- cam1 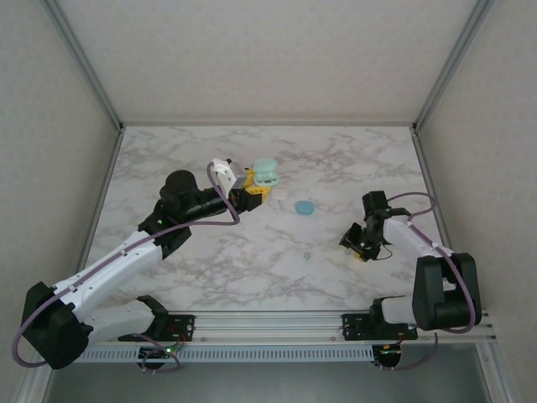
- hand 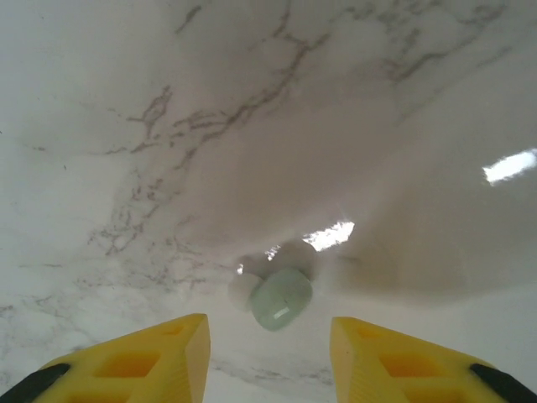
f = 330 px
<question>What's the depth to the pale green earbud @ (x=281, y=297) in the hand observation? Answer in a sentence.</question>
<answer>It's roughly 9.8 cm from the lens.</answer>
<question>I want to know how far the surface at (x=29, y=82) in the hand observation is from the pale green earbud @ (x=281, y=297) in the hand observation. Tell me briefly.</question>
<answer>About 9.9 cm apart.</answer>
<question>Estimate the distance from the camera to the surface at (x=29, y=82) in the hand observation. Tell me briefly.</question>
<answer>About 9.9 cm from the camera.</answer>
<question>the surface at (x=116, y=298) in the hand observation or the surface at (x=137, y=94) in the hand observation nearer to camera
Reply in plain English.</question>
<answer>The surface at (x=137, y=94) in the hand observation, by the look of it.</answer>
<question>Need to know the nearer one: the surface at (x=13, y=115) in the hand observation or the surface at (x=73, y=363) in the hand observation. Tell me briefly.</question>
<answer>The surface at (x=73, y=363) in the hand observation.</answer>
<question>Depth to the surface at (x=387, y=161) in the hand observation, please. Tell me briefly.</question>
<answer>About 8.1 cm from the camera.</answer>
